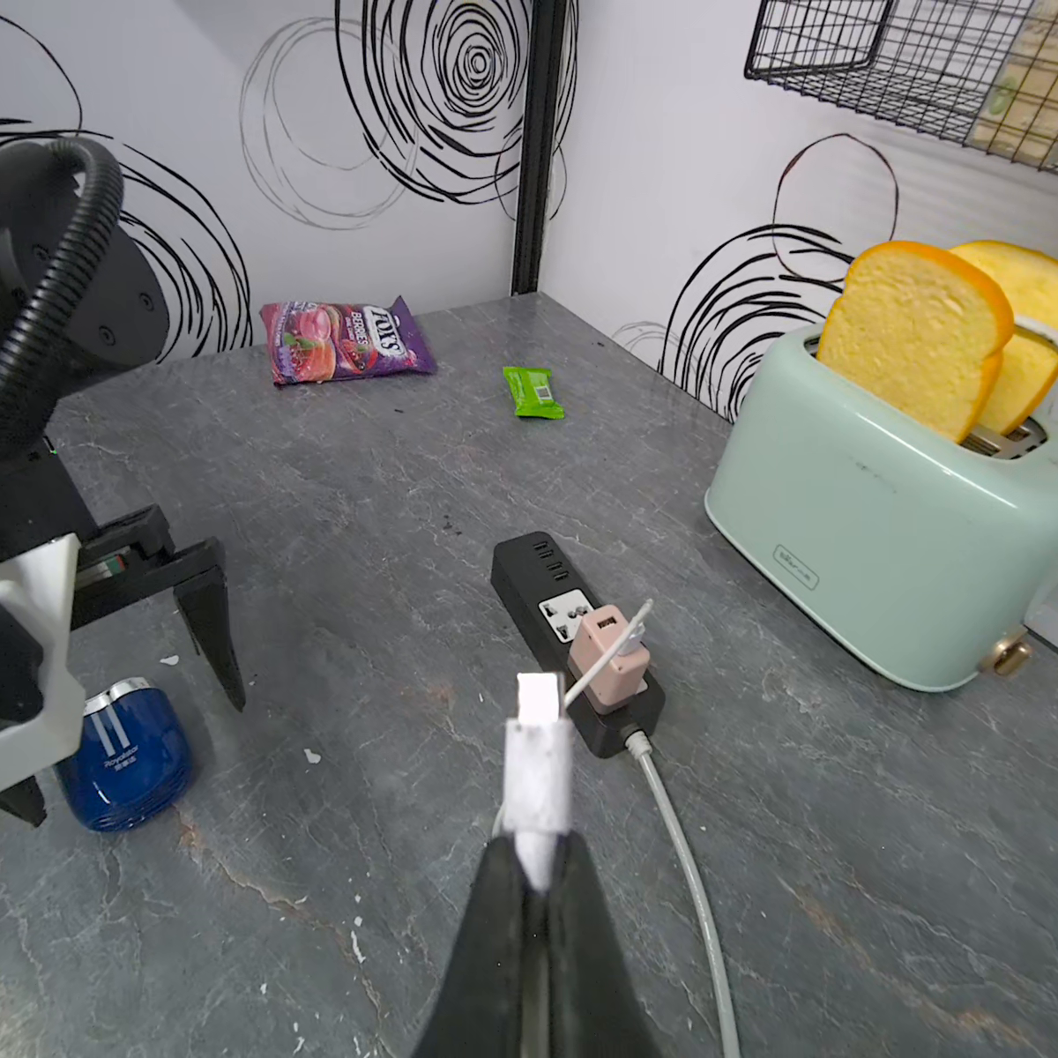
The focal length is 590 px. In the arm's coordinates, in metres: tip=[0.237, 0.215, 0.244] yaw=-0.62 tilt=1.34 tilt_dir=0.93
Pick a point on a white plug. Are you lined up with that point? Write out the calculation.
White plug: at (538, 761)
Spot straight below the gripper: (537, 864)
Offset right in the picture: about -0.002 m
Offset up in the picture: about 0.008 m
Picture right, in the arm's axes = (cos(yaw), sin(yaw)) = (cos(-0.62), sin(-0.62)) = (0.814, -0.581)
Picture up, in the arm's axes = (-sin(yaw), cos(yaw)) = (0.581, 0.814)
Move = offset right * picture right + offset up * picture up = -0.002 * (0.814, -0.581) + 0.008 * (0.581, 0.814) = (0.003, 0.008) m
Goal = tip + move = (0.237, 0.215) + (0.003, 0.008) = (0.240, 0.223) m
Length of the move = sqrt(0.003^2 + 0.008^2) = 0.009 m
Lined up (within 0.02 m)? 0.009 < 0.02, so yes
